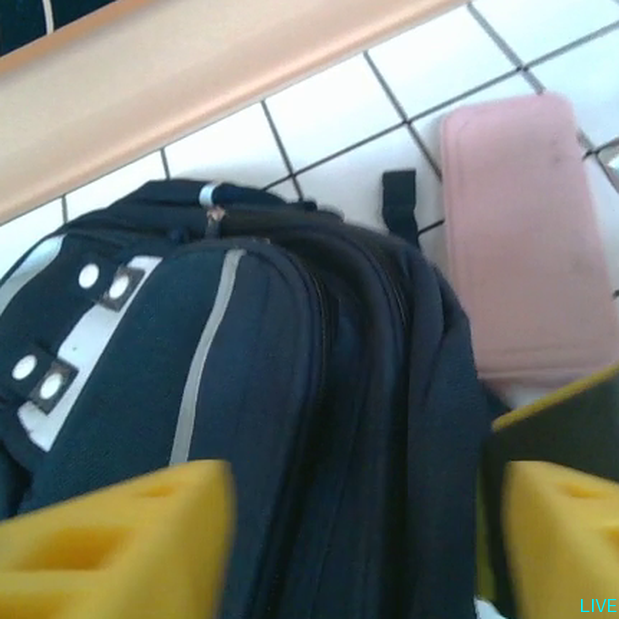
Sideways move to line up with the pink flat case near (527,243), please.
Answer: right by 9.8 centimetres
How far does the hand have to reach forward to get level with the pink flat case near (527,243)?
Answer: 24.5 centimetres
